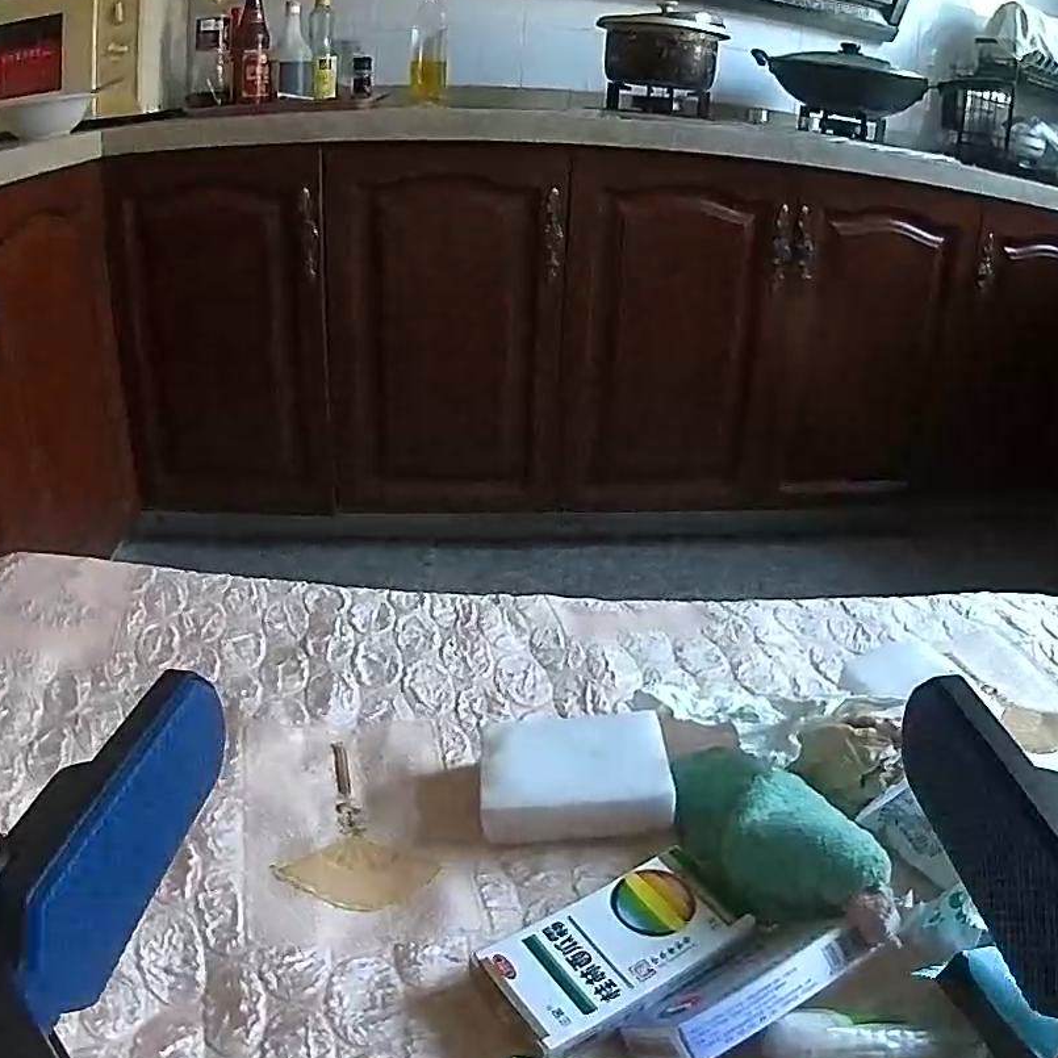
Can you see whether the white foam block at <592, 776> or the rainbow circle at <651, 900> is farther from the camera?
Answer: The white foam block.
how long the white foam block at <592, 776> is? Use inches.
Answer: Approximately 3.3 in.
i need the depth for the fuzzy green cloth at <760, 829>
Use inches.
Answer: Approximately 11.7 in.
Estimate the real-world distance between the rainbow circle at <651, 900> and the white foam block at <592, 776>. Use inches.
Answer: Approximately 2.7 in.
